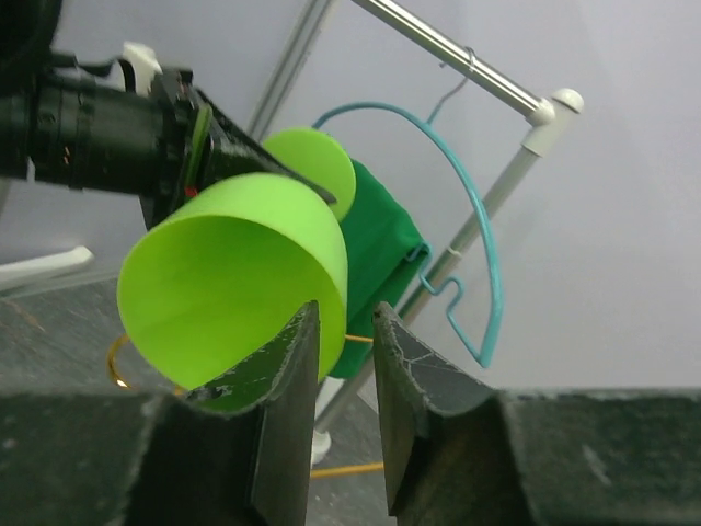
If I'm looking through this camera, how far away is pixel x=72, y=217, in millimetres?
657

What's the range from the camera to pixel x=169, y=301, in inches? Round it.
7

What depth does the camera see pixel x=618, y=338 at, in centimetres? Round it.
59

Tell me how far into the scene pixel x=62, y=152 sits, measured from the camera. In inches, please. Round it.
8

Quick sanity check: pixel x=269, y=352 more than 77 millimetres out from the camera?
Yes.

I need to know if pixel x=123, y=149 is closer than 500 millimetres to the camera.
Yes.

